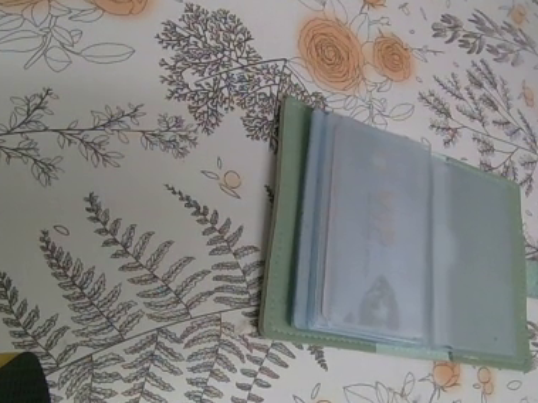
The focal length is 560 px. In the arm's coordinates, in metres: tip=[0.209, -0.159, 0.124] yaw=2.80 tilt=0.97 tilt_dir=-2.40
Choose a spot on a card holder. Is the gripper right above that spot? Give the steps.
Card holder: at (398, 244)
Where the gripper would land: (121, 381)
Error right in the picture ≈ 0.117 m
Error up in the picture ≈ 0.057 m
Picture right, in the arm's axes = (cos(yaw), sin(yaw)) = (cos(2.80), sin(2.80)) = (-0.942, 0.335)
Picture up, in the arm's axes = (-sin(yaw), cos(yaw)) = (-0.335, -0.942)
Move = error right × picture right + error up × picture up = 0.117 × (-0.942, 0.335) + 0.057 × (-0.335, -0.942) = (-0.129, -0.014) m
Goal = tip + move = (0.209, -0.159) + (-0.129, -0.014) = (0.080, -0.173) m
Length of the move = √((-0.129)² + (-0.014)²) = 0.130 m
Lined up (within 0.02 m)? 0.130 ≥ 0.02, so no
